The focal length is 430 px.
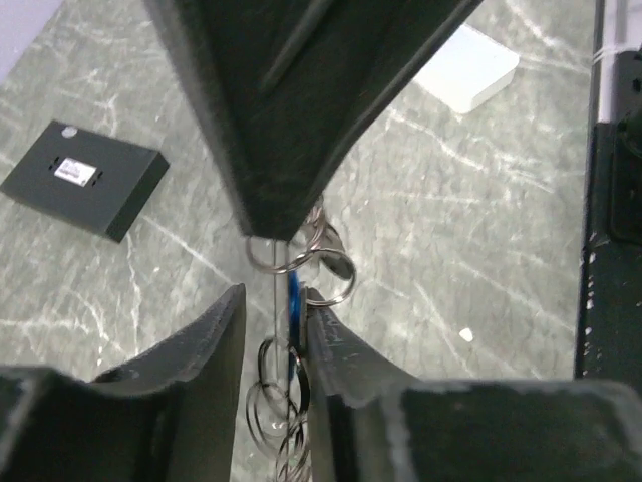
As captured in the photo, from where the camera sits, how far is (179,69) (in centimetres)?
7.2

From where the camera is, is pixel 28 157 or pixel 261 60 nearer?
pixel 261 60

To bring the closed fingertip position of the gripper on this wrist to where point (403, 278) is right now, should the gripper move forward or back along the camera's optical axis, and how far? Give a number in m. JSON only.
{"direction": "forward", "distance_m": 0.212}

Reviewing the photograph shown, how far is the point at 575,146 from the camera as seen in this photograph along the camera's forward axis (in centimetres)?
39.4

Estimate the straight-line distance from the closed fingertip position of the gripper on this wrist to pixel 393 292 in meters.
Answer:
0.222

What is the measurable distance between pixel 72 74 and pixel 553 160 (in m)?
0.569

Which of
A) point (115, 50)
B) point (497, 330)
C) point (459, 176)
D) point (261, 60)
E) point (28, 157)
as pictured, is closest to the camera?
point (261, 60)

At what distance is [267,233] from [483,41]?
16.75 inches

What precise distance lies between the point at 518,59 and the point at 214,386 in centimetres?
47.0

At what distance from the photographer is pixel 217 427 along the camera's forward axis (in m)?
0.094

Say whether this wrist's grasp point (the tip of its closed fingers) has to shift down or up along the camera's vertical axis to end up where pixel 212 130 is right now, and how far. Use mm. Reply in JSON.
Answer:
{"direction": "up", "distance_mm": 38}

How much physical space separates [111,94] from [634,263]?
1.834ft

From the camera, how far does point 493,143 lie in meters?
0.407

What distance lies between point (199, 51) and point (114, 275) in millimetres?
385

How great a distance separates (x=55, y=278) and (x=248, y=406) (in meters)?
0.237

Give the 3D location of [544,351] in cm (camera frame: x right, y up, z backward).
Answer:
(16.1, -8.0, -32.2)

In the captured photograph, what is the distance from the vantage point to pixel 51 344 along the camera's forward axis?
37.6 cm

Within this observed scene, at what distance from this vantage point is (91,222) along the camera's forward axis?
401 millimetres

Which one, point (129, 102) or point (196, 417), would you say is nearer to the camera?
point (196, 417)

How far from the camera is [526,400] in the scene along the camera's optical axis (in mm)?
34

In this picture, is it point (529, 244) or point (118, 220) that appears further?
point (118, 220)

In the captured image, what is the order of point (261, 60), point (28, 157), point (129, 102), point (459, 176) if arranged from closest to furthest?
point (261, 60), point (459, 176), point (28, 157), point (129, 102)

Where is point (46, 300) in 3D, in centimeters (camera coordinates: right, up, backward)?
(-26.4, -5.8, -39.7)

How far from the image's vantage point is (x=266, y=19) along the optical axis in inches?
2.62

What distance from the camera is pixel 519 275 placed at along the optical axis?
13.74 inches

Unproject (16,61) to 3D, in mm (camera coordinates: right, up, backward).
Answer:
(-428, 252, -576)

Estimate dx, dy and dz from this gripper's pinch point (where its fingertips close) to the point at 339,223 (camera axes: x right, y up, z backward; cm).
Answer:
(3.2, 3.4, -24.4)
